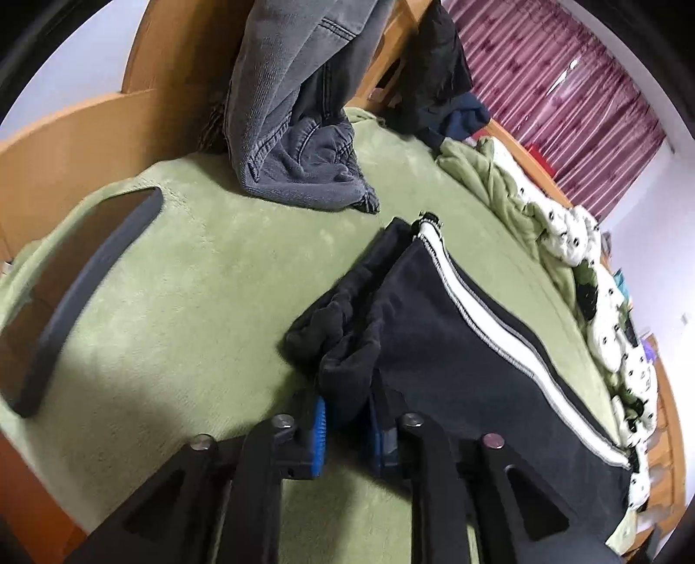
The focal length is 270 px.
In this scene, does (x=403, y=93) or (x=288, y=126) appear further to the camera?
(x=403, y=93)

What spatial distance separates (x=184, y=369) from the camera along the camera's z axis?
9.5 cm

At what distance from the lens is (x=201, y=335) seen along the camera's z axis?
0.351 ft

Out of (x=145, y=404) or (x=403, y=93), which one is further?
(x=403, y=93)

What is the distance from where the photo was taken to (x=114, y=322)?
0.085 meters

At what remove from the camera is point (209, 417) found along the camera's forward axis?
9.0 cm

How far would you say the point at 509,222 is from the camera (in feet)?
2.131

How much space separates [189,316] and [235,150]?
4.82 inches

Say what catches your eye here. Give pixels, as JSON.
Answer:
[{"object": "wooden headboard", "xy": [87, 126]}]

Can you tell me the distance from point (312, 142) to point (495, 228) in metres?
0.524

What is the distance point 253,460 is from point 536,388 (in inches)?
11.56

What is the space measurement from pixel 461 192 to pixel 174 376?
71.0 centimetres

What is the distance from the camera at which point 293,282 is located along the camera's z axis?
15.4 cm

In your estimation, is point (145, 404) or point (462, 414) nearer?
point (145, 404)

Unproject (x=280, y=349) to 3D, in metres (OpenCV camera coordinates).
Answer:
(-0.030, 0.023, 0.125)

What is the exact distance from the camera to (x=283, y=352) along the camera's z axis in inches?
4.93

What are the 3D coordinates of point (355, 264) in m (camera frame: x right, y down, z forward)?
(0.009, -0.028, 0.198)

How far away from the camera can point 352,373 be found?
0.331ft
